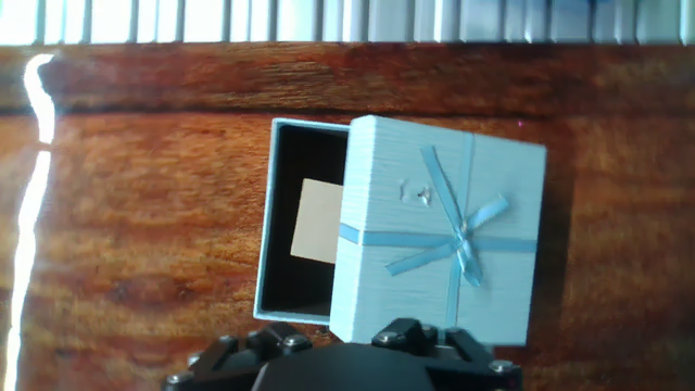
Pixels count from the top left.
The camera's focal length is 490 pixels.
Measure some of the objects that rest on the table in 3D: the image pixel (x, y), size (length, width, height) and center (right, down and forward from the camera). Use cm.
1. open blue gift box: [440, 226]; [20.7, 14.9, 10.5]; [4.2, 2.7, 37.3] cm

